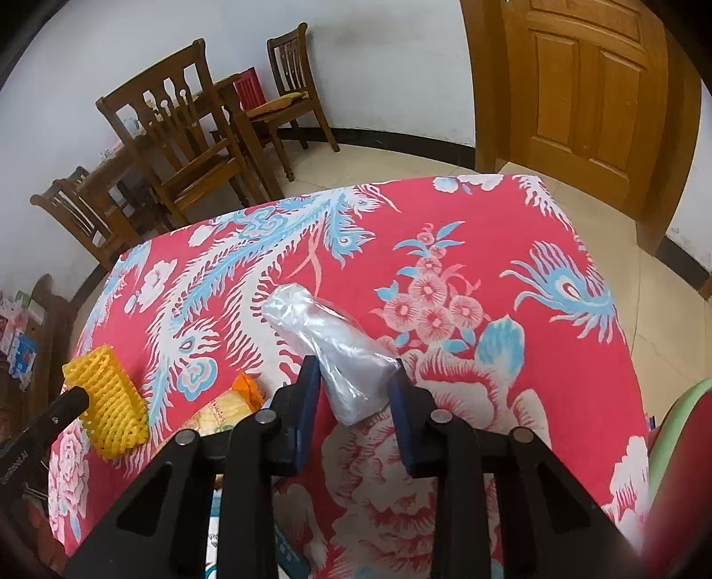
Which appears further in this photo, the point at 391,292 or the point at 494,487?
the point at 391,292

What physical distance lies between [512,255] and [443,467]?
14.7cm

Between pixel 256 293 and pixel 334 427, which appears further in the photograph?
pixel 256 293

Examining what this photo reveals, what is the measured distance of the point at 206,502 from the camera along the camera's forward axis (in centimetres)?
5.3

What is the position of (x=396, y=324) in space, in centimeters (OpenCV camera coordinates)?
(2.4, 1.6, 15.1)

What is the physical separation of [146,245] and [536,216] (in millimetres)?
473

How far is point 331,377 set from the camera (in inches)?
4.48

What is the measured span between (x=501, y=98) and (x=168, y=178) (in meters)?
1.419

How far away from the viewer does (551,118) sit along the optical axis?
797 millimetres

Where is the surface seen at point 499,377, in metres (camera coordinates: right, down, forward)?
(0.072, 0.041, 0.117)

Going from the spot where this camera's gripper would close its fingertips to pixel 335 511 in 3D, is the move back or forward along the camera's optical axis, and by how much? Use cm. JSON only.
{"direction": "back", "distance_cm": 3.3}

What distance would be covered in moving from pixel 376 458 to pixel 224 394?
0.269ft

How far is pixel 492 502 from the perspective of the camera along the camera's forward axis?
0.082 m

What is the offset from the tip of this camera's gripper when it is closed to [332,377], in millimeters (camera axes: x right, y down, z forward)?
(-10, -1, -15)

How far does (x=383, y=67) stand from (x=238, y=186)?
1007mm

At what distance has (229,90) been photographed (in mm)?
819

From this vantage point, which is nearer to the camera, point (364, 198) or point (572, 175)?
point (364, 198)

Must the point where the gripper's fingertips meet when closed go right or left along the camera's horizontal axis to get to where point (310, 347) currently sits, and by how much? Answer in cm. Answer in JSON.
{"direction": "left", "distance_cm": 2.0}

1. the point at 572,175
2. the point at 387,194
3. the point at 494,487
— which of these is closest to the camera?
the point at 494,487

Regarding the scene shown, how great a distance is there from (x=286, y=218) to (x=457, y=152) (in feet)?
4.125

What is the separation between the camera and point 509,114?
0.936 metres

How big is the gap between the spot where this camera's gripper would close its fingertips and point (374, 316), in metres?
0.039

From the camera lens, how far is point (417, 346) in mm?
140

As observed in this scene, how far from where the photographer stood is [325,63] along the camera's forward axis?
3.875ft

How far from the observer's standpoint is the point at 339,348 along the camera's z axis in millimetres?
113

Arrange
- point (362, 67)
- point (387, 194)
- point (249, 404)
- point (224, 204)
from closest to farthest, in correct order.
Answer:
1. point (249, 404)
2. point (387, 194)
3. point (362, 67)
4. point (224, 204)

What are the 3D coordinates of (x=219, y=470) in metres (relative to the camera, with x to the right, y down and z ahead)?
(-0.042, 0.055, 0.065)
